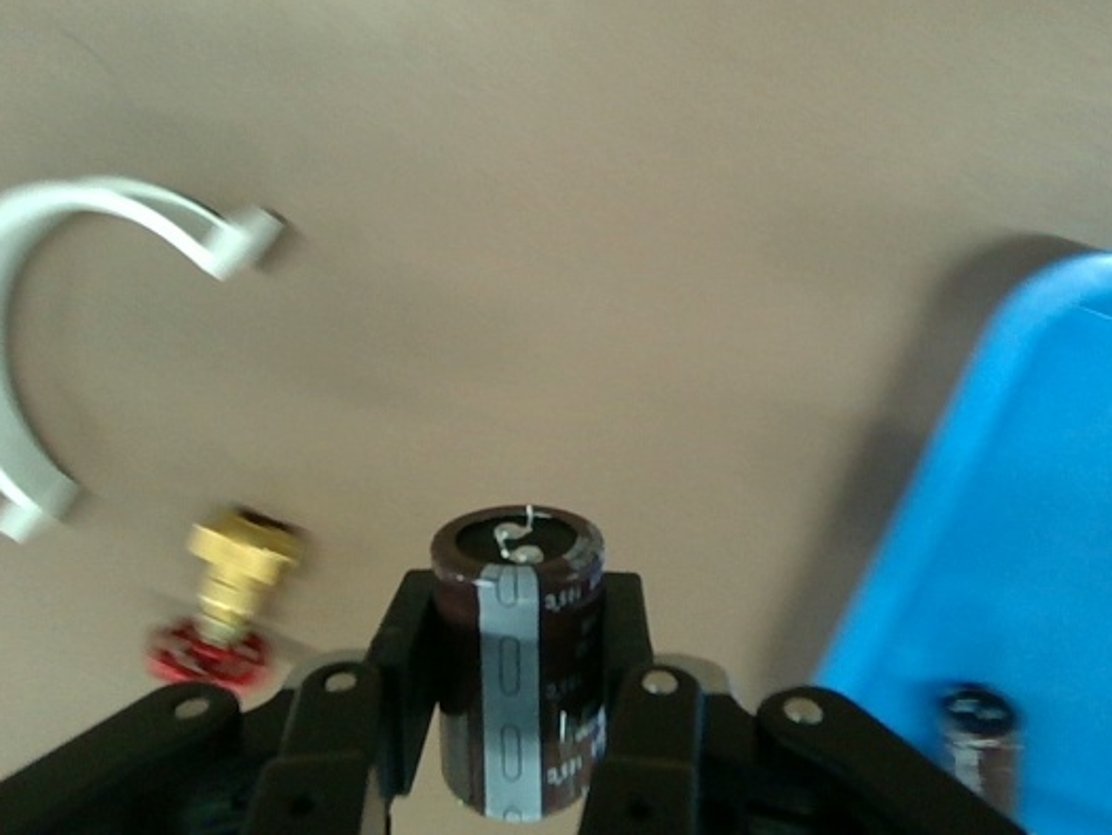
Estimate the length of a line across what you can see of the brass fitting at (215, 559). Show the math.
Real span ≈ 4.1 cm
Endpoints: (189, 540), (264, 595)
Apparent span = √((264 − 189)² + (595 − 540)²) = 93 px
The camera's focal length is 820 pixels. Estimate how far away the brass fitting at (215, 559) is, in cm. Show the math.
Distance = focal length × real span / apparent span = 820 × 4.1 / 93 = 36.2 cm
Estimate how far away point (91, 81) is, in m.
0.330
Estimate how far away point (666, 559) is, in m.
0.341
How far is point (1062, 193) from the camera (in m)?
0.280
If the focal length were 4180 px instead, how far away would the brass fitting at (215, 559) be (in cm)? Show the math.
Distance = focal length × real span / apparent span = 4180 × 4.1 / 93 = 184.3 cm
